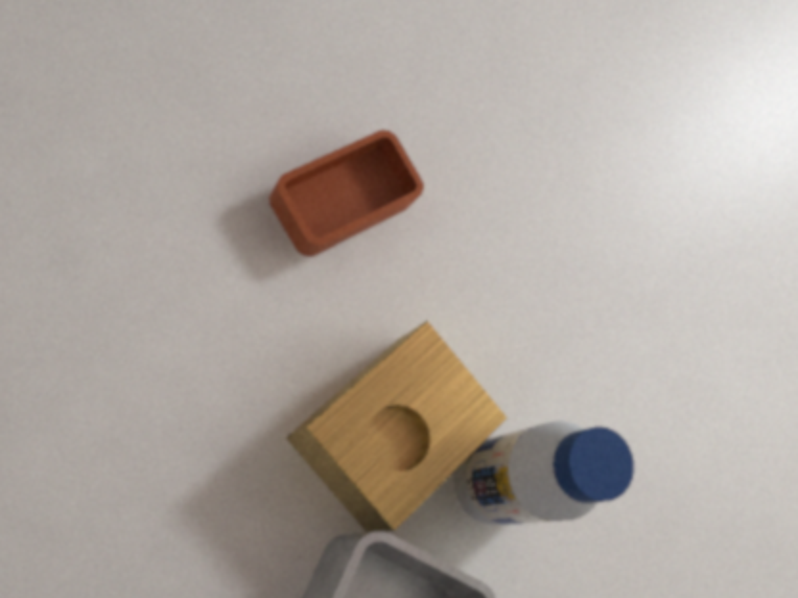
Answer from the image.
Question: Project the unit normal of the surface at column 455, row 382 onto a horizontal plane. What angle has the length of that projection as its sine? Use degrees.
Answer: 0

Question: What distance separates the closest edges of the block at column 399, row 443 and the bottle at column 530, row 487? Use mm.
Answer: 5

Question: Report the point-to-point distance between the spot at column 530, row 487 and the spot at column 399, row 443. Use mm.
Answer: 64

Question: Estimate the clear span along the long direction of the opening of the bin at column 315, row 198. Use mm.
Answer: 62

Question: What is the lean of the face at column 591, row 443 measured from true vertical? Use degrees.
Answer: 89

